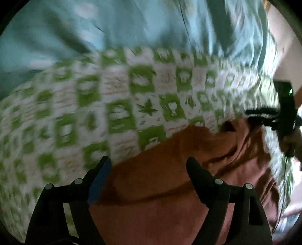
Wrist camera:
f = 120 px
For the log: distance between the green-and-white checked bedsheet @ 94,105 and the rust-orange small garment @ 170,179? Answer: 0.141 m or so.
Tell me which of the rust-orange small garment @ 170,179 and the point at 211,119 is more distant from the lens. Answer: The point at 211,119 is the more distant one.
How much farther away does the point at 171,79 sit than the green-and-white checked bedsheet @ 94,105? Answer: That's about 0.031 m.
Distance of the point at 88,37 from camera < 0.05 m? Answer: No
